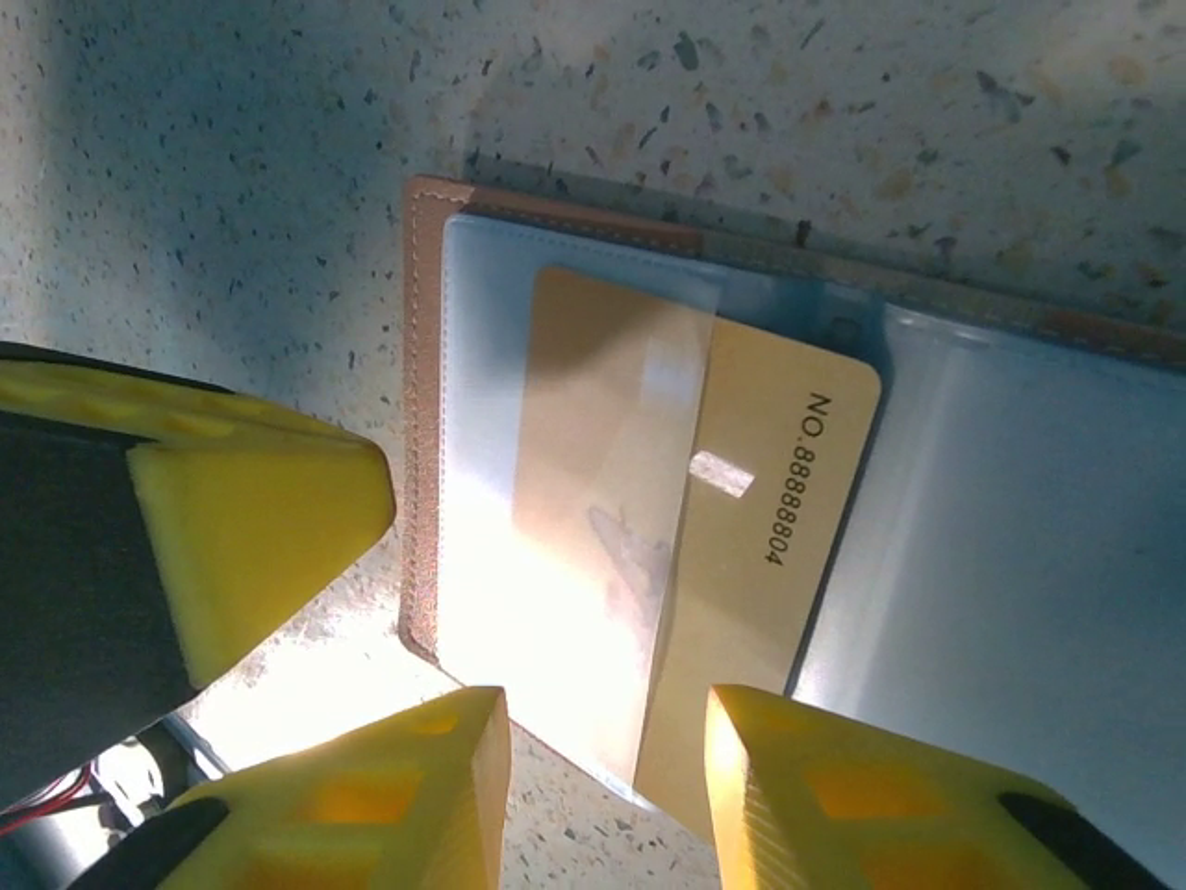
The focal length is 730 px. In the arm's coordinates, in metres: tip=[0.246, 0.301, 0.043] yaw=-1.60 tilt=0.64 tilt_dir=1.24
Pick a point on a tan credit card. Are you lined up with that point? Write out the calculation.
Tan credit card: at (695, 559)
Where the gripper would land, going straight down: (708, 629)
Gap right in the image ≈ -0.002 m
Gap up in the image ≈ 0.012 m
Image right, in the arm's axes = (cos(yaw), sin(yaw)) = (cos(-1.60), sin(-1.60)) = (-0.029, -1.000)
Image up, in the arm's axes = (-sin(yaw), cos(yaw)) = (1.000, -0.029)
Move = gap right × image right + gap up × image up = -0.002 × (-0.029, -1.000) + 0.012 × (1.000, -0.029) = (0.012, 0.002) m
Target = tip + move = (0.246, 0.301) + (0.012, 0.002) = (0.258, 0.303) m
Distance to move = √(0.012² + 0.002²) = 0.012 m
Lined up (within 0.02 m)? 0.012 < 0.02, so yes
